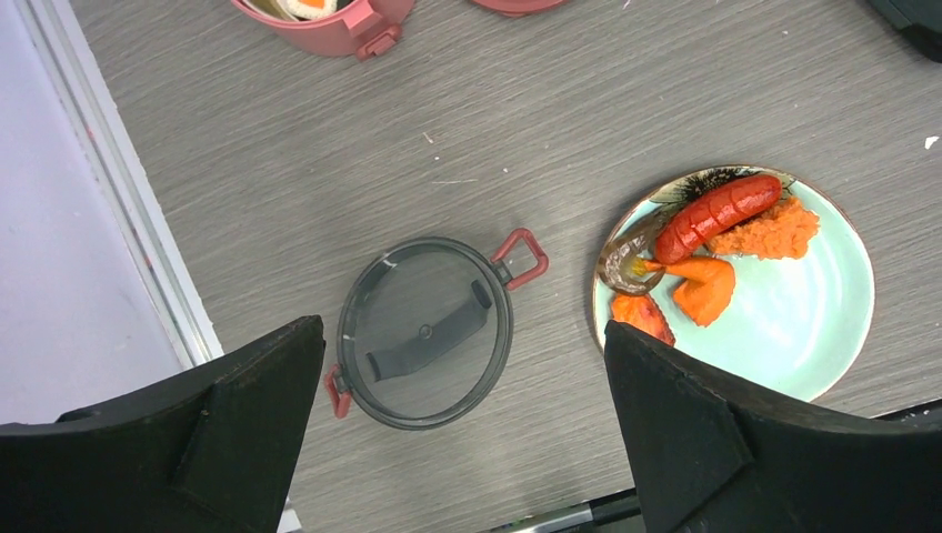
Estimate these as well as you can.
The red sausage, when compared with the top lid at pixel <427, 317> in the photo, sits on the right.
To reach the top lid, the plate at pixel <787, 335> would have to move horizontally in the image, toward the left.
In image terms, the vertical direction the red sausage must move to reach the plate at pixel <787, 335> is down.
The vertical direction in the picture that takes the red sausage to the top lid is down.
